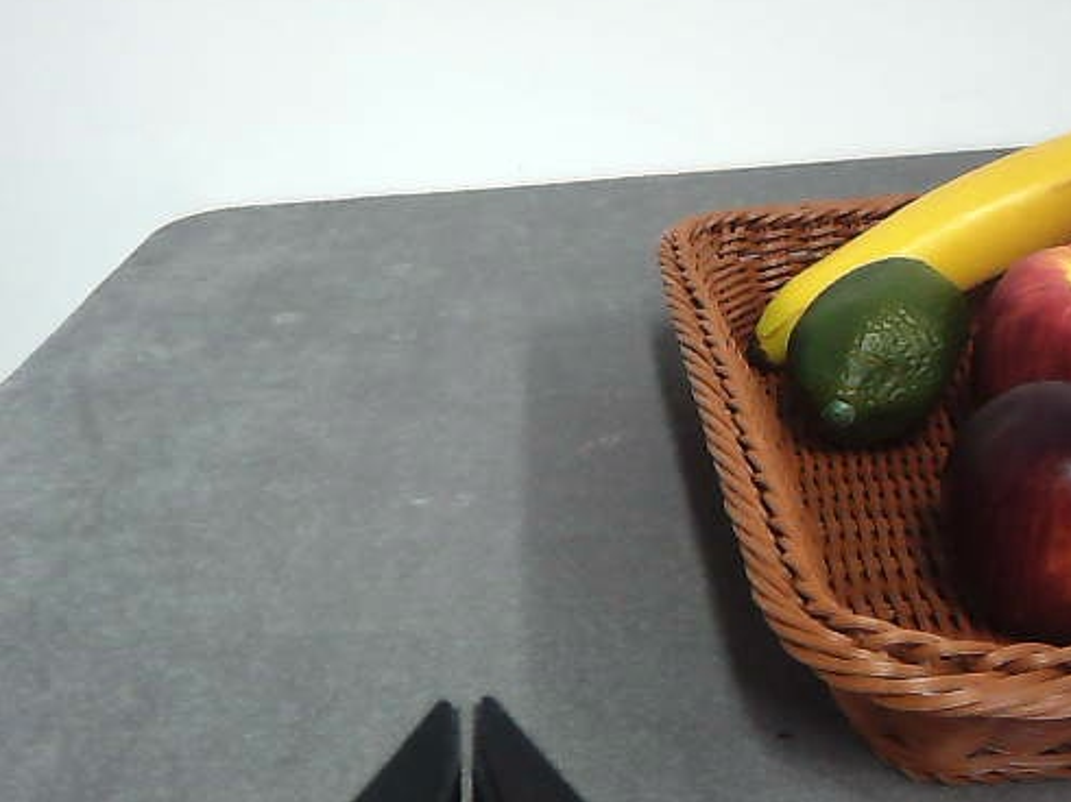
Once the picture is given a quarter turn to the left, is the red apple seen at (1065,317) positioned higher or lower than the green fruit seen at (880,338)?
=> higher
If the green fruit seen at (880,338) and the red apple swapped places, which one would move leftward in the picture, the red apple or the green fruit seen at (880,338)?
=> the red apple
